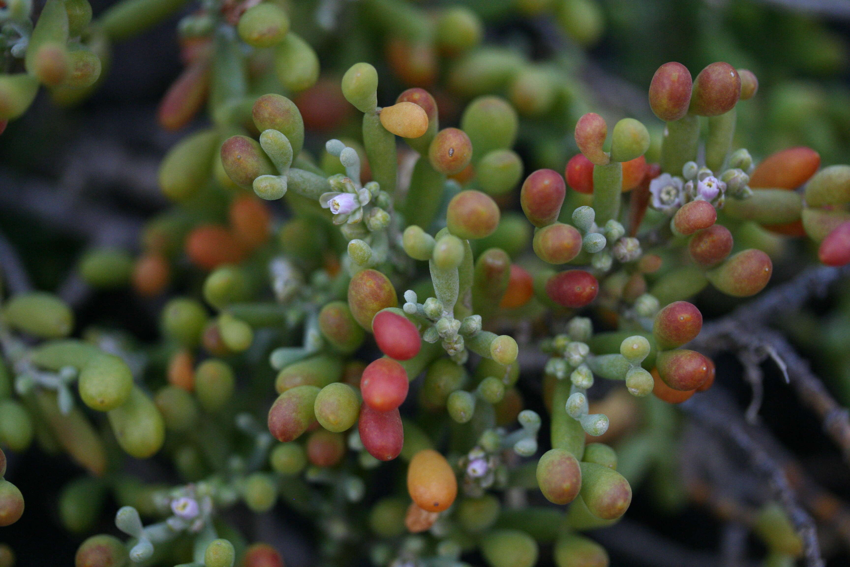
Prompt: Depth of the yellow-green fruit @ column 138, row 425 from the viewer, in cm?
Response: 14.1 cm

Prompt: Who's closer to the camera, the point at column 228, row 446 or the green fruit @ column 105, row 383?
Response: the green fruit @ column 105, row 383

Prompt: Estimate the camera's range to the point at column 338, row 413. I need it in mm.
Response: 126 mm

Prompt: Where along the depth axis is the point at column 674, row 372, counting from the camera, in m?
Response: 0.126 m

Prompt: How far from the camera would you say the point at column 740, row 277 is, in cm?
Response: 13.2 cm

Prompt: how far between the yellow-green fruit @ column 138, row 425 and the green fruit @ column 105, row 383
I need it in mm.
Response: 9 mm

